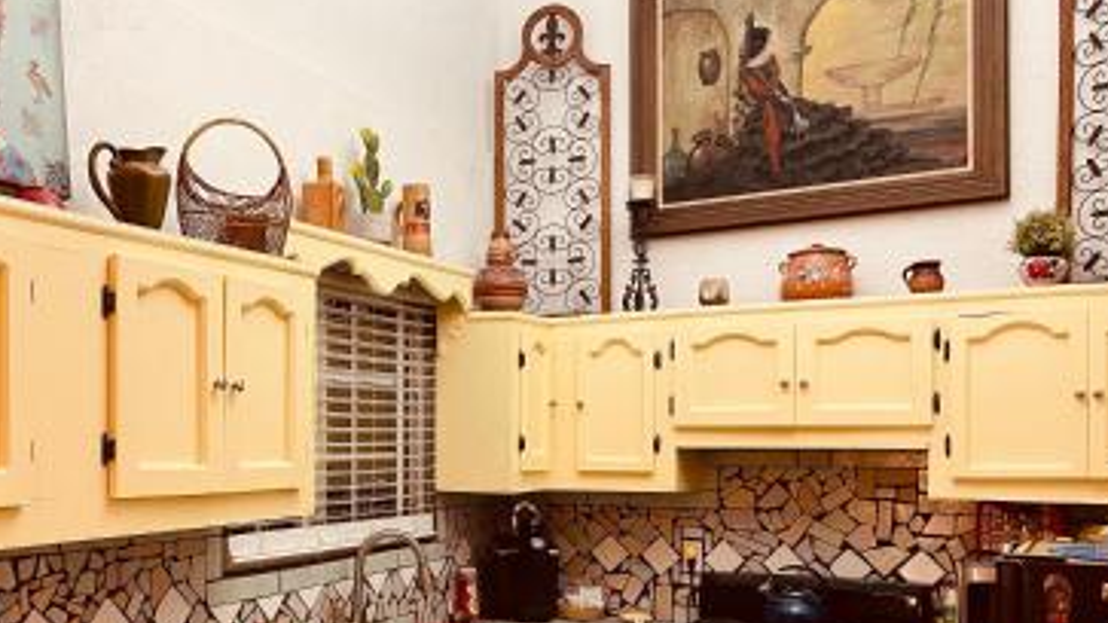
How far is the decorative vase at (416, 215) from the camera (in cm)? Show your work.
Endpoints: (413, 183), (414, 254)
Physical span: about 23.5 cm
Span in pixels = sqrt((414 - 413)^2 + (254 - 183)^2) = 71 px
Focal length: about 1100 px
Depth = focal length * physical span / span in pixels = 1100 * 23.5 / 71 = 364.1 cm
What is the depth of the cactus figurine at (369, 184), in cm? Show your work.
Endpoints: (369, 127), (376, 241)
Physical span: about 36.1 cm
Span in pixels = sqrt((376 - 369)^2 + (241 - 127)^2) = 114 px
Depth = focal length * physical span / span in pixels = 1100 * 36.1 / 114 = 348.3 cm
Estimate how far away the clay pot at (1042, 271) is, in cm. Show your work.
Endpoints: (1019, 271), (1070, 269)
Physical span: about 15.4 cm
Span in pixels = sqrt((1070 - 1019)^2 + (271 - 269)^2) = 51 px
Depth = focal length * physical span / span in pixels = 1100 * 15.4 / 51 = 332.2 cm
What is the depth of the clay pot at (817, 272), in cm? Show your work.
Endpoints: (779, 270), (854, 270)
Physical span: about 25.1 cm
Span in pixels = 854 - 779 = 75 px
Depth = focal length * physical span / span in pixels = 1100 * 25.1 / 75 = 368.1 cm
